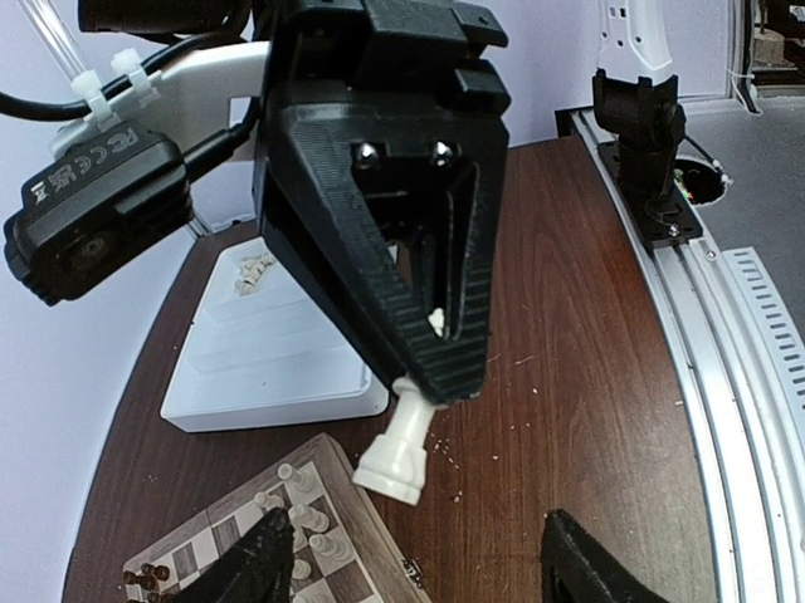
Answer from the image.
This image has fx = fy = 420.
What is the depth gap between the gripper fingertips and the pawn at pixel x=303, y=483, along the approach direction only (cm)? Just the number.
16.8
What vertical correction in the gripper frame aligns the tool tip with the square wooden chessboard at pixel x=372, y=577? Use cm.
down by 19.0
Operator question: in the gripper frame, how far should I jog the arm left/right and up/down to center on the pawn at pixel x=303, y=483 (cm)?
left by 9.2 and down by 16.8
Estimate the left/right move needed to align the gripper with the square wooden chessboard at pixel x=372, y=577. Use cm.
left by 3.1
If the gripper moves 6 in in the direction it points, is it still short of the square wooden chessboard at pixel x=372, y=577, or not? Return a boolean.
false
